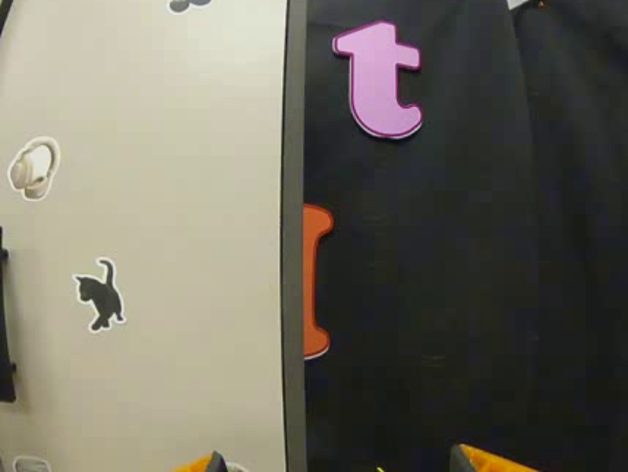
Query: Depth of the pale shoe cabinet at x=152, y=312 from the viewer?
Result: Approx. 33.7 centimeters.
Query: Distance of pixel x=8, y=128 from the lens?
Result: Approx. 31.4 centimeters.
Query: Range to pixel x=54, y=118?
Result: Approx. 32.7 centimeters.
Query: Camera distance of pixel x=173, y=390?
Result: Approx. 33.6 centimeters.
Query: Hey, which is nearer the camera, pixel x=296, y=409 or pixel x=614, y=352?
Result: Pixel x=296, y=409.
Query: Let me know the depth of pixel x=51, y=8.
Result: Approx. 33.3 centimeters.
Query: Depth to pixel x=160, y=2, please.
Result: Approx. 36.2 centimeters.
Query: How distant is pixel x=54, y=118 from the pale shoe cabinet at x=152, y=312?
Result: Approx. 19.5 centimeters.
